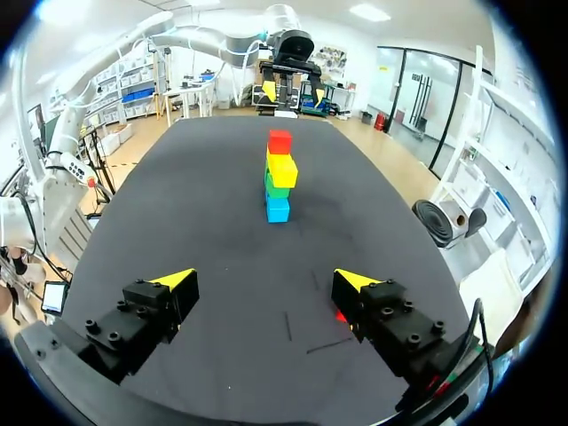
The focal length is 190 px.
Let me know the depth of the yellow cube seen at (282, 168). about 25.2 centimetres
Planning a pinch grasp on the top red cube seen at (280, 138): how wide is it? about 3.5 centimetres
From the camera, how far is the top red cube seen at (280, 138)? about 26.5 centimetres
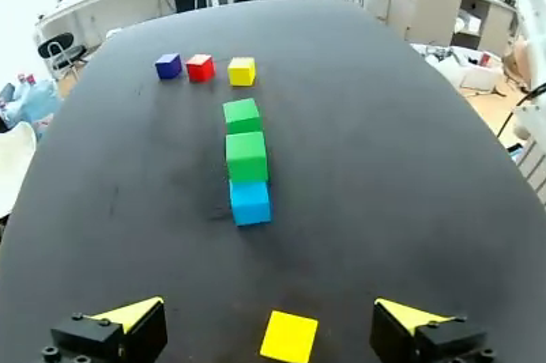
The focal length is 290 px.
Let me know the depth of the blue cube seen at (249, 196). about 23.1 centimetres
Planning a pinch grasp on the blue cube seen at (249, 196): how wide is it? about 3.0 centimetres
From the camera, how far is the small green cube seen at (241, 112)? about 25.0 centimetres
